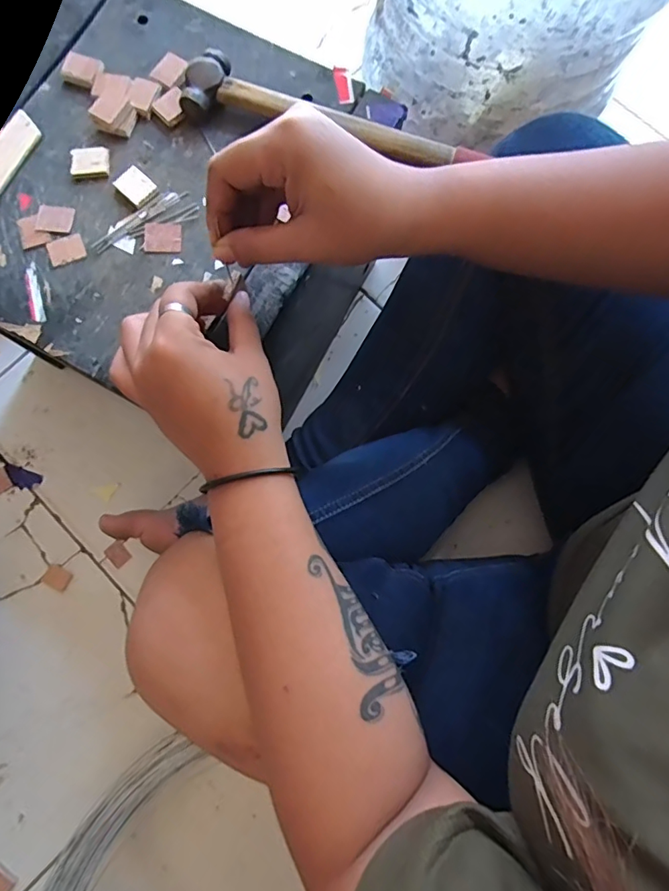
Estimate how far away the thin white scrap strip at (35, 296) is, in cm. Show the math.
Edges: (31, 262), (42, 323)
True size ≈ 4.1 cm
Apparent size = √((42 - 31)² + (323 - 262)²) = 62 px
Focal length ≈ 490 px
Depth = focal length × true size / apparent size = 490 × 4.1 / 62 = 32.4 cm
